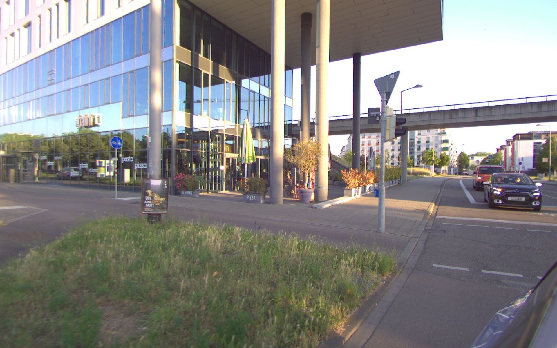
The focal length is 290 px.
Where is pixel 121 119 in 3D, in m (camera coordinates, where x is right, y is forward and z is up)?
(-9.70, 18.17, 3.08)

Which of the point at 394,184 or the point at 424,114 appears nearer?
the point at 394,184

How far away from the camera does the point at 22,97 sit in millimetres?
26755

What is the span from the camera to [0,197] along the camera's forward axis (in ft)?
46.4

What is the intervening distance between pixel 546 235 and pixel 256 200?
941 cm

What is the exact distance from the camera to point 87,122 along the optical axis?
1981 cm

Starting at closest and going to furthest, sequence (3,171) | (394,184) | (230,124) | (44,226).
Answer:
(44,226) < (230,124) < (394,184) < (3,171)

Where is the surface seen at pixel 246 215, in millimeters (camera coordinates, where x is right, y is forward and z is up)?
(-887, 9097, -1371)

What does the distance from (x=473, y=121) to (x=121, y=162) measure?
29936 mm

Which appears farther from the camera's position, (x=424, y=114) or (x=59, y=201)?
(x=424, y=114)

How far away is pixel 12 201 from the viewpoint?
12.0 m

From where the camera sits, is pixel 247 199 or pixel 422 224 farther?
pixel 247 199

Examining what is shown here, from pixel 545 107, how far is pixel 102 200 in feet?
106

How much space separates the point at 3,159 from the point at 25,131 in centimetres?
793

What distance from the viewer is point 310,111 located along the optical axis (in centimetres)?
1746

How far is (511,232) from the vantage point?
7285 mm

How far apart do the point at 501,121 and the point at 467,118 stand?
3.53 meters

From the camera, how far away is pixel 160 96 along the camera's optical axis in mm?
7704

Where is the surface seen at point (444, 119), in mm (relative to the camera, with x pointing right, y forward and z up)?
(16144, 27414, 4712)

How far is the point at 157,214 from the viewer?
25.0 ft

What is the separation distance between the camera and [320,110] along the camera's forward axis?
1300cm

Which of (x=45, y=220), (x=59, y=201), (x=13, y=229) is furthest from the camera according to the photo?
(x=59, y=201)

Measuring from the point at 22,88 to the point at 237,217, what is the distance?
29.9m
